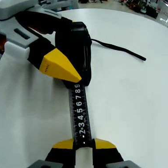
[INFO] depth to the case @ (77, 43): 10.3 centimeters
[INFO] depth reading for the spot at (147, 102): 13.9 centimeters
[INFO] the spot at (129, 119) to the case @ (77, 43) straight line: 13.3 centimeters
[INFO] depth margin the spot at (120, 28) over the spot at (34, 104): 11.8 centimeters
[INFO] depth offset the spot at (88, 19) relative to the spot at (129, 119): 16.4 centimeters
[INFO] the spot at (95, 53) camera distance: 19.4 centimeters
